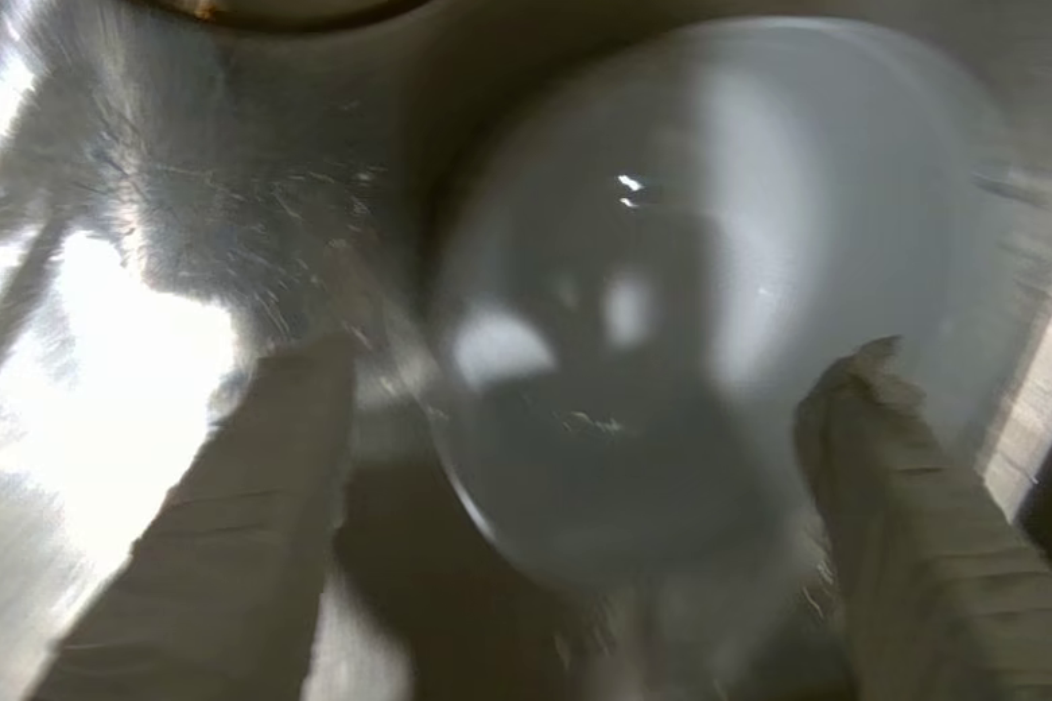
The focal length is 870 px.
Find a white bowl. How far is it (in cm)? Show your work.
Pixel: (732, 217)
Endpoints: (439, 387), (993, 184)
Span in the image = √((993 - 439)² + (387 - 184)²) = 590 px
True span ≈ 17.3 cm
Depth = focal length × true span / span in the image = 870 × 17.3 / 590 = 25.5 cm
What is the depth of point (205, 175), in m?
0.189
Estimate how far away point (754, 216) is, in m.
0.233
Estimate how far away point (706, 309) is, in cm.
24.4
